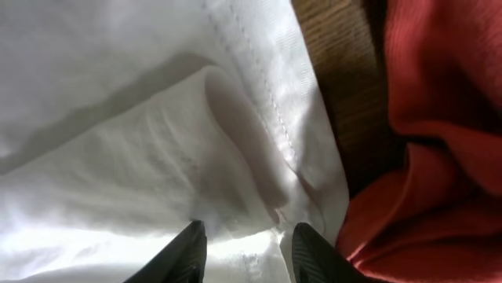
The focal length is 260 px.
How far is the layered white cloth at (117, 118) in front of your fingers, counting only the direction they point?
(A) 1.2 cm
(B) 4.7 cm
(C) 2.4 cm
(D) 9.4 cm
(A) 1.2 cm
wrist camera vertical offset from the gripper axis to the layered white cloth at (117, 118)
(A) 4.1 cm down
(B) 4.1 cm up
(B) 4.1 cm up
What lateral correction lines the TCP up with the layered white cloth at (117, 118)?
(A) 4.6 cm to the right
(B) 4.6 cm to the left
(B) 4.6 cm to the left
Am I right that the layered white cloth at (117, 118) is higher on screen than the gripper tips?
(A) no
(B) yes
(B) yes
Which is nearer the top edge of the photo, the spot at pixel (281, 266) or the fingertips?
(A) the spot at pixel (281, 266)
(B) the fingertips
(B) the fingertips
